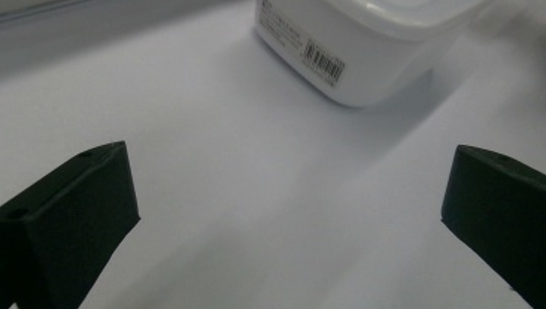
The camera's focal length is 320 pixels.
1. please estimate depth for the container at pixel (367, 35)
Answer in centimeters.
I'd say 15.5 cm.
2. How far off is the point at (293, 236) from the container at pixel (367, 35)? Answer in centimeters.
My estimate is 10.0 cm.
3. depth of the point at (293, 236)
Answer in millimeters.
That's 145 mm.
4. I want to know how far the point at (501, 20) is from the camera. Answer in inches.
Somewhere near 12.5 in.
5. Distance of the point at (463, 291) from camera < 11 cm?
No
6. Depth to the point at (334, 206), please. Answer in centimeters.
15.9 cm or so.
